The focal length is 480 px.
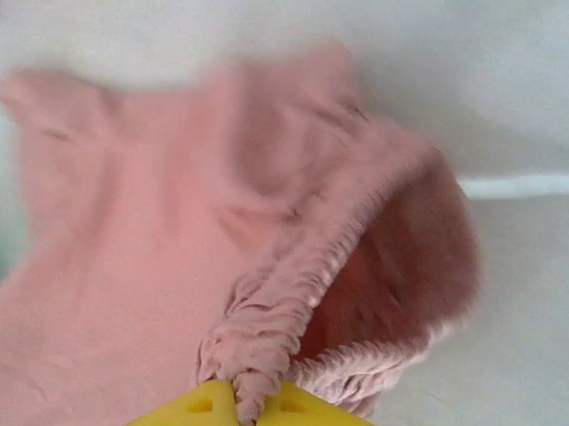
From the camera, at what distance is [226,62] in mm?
302

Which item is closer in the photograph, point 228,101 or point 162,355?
point 228,101

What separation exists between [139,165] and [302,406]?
294mm

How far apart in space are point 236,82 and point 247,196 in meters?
0.068

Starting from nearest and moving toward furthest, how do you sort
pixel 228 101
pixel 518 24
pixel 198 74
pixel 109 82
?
pixel 518 24 → pixel 228 101 → pixel 198 74 → pixel 109 82

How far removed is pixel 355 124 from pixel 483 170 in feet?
0.201

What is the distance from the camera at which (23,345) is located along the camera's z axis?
14.77 inches

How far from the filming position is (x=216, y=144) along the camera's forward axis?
275 mm

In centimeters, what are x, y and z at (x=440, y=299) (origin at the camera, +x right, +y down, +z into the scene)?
(6.9, 3.9, 21.8)

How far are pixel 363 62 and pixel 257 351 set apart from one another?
19.1cm

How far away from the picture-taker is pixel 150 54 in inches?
13.62

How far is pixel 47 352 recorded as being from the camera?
1.215ft

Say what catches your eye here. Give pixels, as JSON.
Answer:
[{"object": "gathered elastic waistband", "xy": [282, 313]}]

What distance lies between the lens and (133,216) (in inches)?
13.64

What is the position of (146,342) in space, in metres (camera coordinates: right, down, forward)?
(-0.099, 0.093, 0.332)

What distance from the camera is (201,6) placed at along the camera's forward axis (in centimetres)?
30.8

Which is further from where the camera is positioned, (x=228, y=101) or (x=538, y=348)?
(x=228, y=101)

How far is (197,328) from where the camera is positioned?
307mm
